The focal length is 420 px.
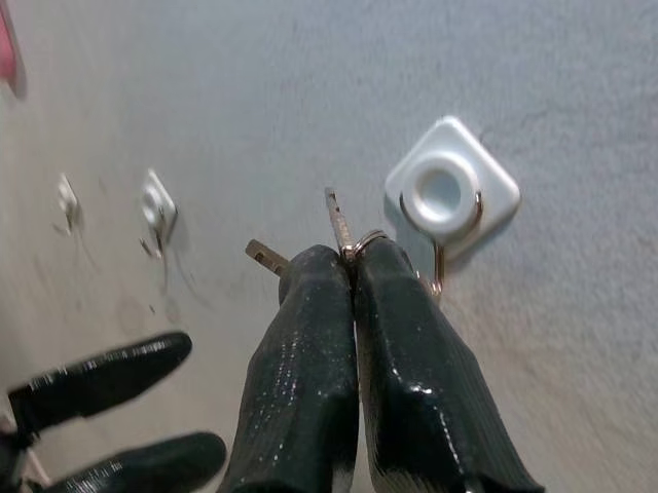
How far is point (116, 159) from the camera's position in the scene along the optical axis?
353mm

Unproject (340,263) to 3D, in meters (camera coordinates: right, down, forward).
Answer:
(0.003, 0.006, 0.093)

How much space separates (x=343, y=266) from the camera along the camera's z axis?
0.301 feet

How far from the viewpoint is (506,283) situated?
0.141 m

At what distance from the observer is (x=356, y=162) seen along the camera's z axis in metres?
0.174

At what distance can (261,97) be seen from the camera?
20.9cm

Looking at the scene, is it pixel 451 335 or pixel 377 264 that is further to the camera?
pixel 377 264

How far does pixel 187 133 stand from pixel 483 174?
0.640 feet

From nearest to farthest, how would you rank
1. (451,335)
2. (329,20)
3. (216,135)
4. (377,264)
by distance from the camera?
(451,335)
(377,264)
(329,20)
(216,135)

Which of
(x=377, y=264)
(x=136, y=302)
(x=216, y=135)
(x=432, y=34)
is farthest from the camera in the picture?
(x=136, y=302)

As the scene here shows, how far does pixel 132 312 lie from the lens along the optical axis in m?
0.419

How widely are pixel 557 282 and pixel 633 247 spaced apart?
23 millimetres

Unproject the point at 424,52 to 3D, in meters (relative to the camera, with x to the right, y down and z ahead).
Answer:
(0.032, -0.062, 0.141)

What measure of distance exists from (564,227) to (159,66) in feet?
0.824

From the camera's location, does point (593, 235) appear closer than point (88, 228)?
Yes

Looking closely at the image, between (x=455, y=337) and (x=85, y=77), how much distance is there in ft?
1.307

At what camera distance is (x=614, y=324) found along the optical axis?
4.81 inches

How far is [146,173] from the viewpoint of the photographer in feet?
1.042

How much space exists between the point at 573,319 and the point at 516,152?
0.180 ft

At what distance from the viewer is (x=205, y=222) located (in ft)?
0.910

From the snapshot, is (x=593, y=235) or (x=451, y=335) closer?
(x=451, y=335)

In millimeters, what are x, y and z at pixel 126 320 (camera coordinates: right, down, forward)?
(-210, 87, 434)
